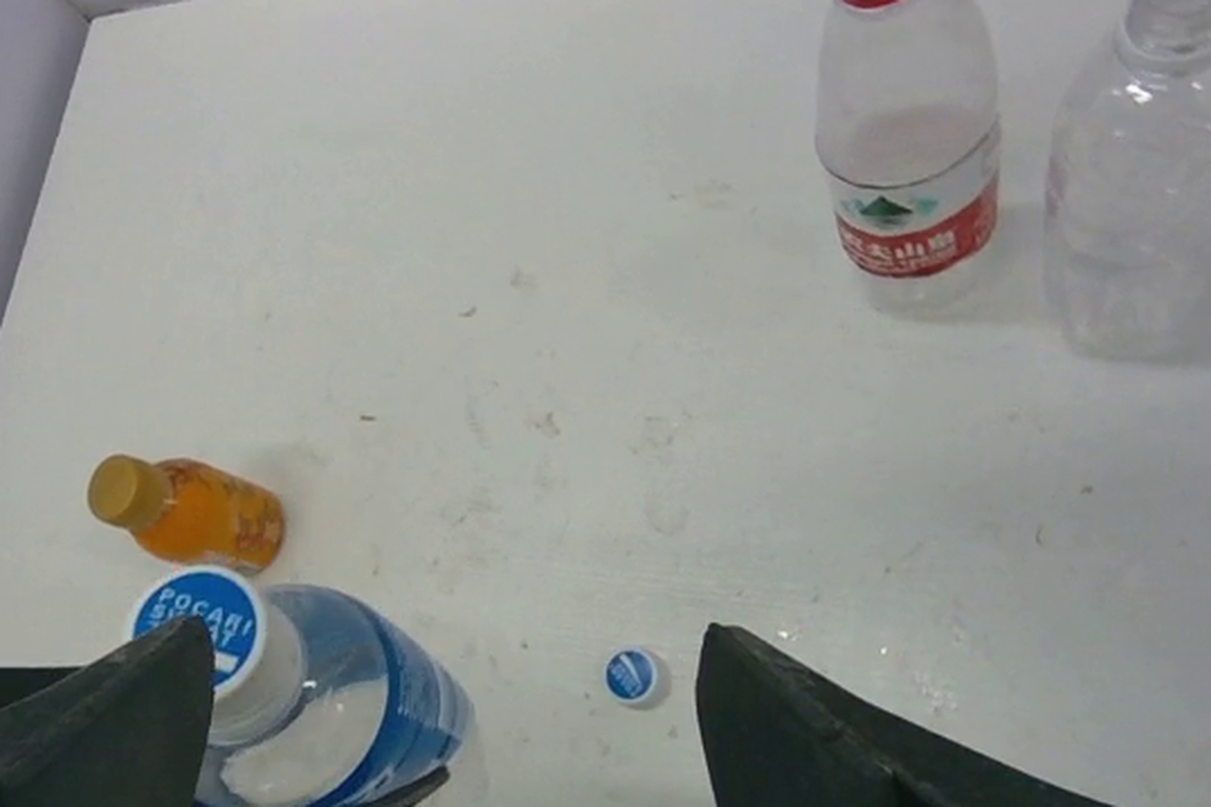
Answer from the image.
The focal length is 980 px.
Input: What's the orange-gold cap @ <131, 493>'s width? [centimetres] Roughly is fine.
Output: 5
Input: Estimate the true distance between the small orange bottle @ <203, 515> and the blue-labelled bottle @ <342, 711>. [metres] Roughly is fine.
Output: 0.38
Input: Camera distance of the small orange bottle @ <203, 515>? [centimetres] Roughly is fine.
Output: 57
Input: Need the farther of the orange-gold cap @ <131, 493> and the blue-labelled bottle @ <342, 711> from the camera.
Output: orange-gold cap
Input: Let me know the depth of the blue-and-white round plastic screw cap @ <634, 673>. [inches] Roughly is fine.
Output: 20
